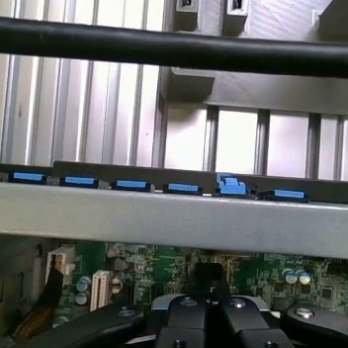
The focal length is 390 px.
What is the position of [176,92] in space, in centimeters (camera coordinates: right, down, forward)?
(0.2, -6.1, 29.4)

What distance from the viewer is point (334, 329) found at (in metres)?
0.098

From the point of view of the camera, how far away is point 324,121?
0.300 m

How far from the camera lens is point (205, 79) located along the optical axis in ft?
0.886

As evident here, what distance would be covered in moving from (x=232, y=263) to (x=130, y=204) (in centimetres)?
16.8

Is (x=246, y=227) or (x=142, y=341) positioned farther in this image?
(x=246, y=227)

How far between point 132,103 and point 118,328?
22.5 centimetres

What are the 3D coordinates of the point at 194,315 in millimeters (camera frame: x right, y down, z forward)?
(6, 40, 109)

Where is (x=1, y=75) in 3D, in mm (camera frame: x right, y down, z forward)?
(-136, -78, 306)

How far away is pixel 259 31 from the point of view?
296mm

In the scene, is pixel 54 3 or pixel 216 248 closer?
pixel 216 248

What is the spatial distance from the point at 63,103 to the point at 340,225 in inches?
9.35

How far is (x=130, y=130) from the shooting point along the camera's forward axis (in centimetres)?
30.1

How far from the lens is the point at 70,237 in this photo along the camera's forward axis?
12.9cm

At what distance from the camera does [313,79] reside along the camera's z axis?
29.5 centimetres

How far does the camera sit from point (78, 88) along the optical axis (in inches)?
11.97

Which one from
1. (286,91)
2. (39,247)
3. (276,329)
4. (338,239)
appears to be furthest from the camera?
(286,91)

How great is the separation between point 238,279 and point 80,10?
0.781 feet

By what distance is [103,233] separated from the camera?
12.8 centimetres

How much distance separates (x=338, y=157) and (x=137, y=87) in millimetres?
165

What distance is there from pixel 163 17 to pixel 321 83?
132 mm

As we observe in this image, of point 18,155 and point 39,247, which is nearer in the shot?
point 39,247

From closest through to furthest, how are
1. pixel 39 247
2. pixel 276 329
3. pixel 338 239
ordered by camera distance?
pixel 276 329 → pixel 338 239 → pixel 39 247
